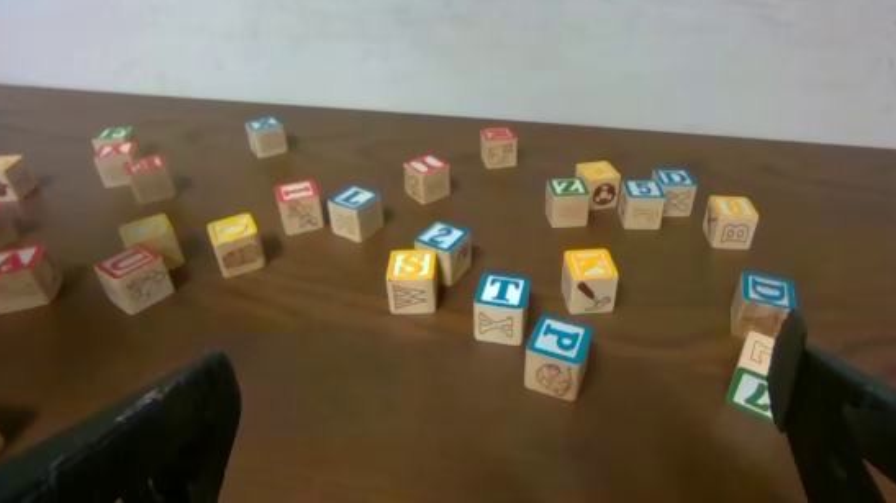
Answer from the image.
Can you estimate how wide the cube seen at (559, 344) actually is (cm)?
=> 3.2 cm
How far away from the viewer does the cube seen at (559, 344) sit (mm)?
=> 284 mm
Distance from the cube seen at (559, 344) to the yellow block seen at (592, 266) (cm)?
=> 7.7 cm
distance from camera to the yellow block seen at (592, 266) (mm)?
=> 347 mm
